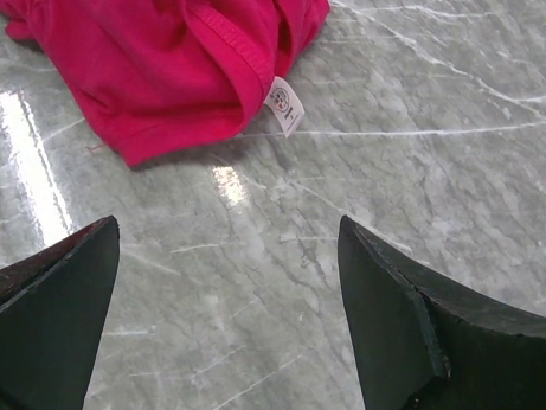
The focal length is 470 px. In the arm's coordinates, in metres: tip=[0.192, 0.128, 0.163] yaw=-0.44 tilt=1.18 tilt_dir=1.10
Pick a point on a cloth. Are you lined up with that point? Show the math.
Cloth: pixel (168, 2)
Where the gripper would land if it went straight down: (219, 275)
Offset right in the picture ≈ -0.033 m
Offset up in the picture ≈ 0.147 m
Picture right, in the arm's axes = (cos(yaw), sin(yaw)) = (cos(-0.44), sin(-0.44)) = (0.905, -0.426)
Picture up, in the arm's axes = (-sin(yaw), cos(yaw)) = (0.426, 0.905)
Move = offset right × picture right + offset up × picture up = -0.033 × (0.905, -0.426) + 0.147 × (0.426, 0.905) = (0.033, 0.147) m
Target = tip + move = (0.192, 0.128) + (0.033, 0.147) = (0.225, 0.275) m
Distance to move = √(0.033² + 0.147²) = 0.151 m
Lined up (within 0.02 m)? 0.151 ≥ 0.02, so no
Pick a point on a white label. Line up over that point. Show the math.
White label: pixel (282, 101)
Where the gripper would land if it went straight down: (219, 275)
Offset right in the picture ≈ 0.036 m
Offset up in the picture ≈ 0.103 m
Picture right, in the arm's axes = (cos(yaw), sin(yaw)) = (cos(-0.44), sin(-0.44)) = (0.905, -0.426)
Picture up, in the arm's axes = (-sin(yaw), cos(yaw)) = (0.426, 0.905)
Move = offset right × picture right + offset up × picture up = 0.036 × (0.905, -0.426) + 0.103 × (0.426, 0.905) = (0.076, 0.078) m
Target = tip + move = (0.192, 0.128) + (0.076, 0.078) = (0.268, 0.206) m
Distance to move = √(0.076² + 0.078²) = 0.109 m
Lined up before the move (within 0.02 m)? 0.109 ≥ 0.02, so no
